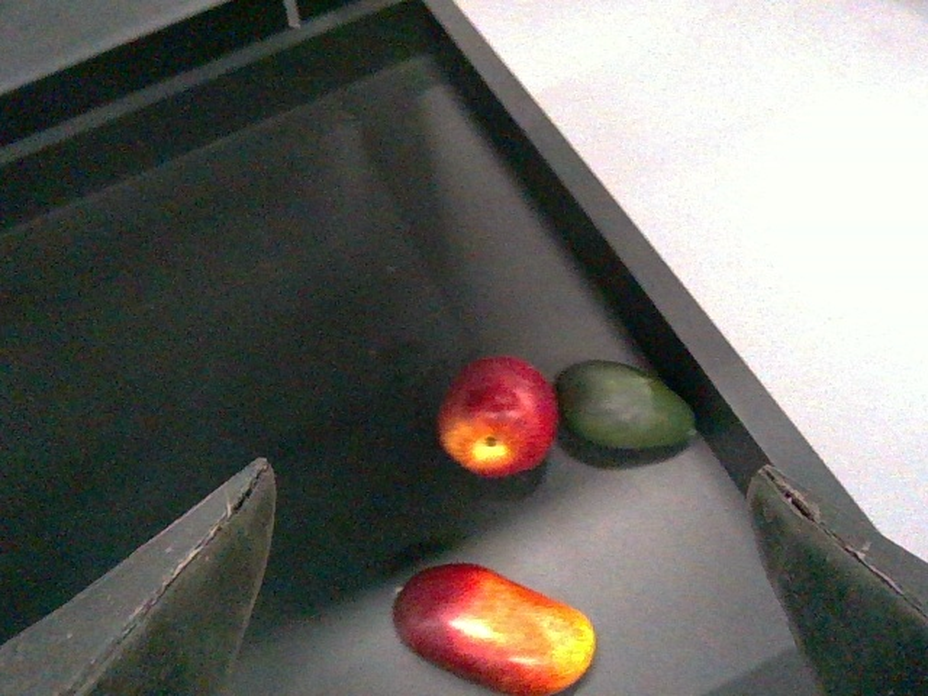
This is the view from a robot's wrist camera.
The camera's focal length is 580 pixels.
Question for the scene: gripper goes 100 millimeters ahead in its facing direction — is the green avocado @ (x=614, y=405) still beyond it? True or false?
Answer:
true
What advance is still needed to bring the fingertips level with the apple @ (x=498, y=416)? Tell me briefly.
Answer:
The apple @ (x=498, y=416): 218 millimeters.
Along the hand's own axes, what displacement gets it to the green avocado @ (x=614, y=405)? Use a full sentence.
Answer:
Go 89 millimeters to the right, 149 millimeters down and 236 millimeters forward.
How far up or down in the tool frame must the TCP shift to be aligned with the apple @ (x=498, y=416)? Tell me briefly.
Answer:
The gripper should go 145 millimeters down.
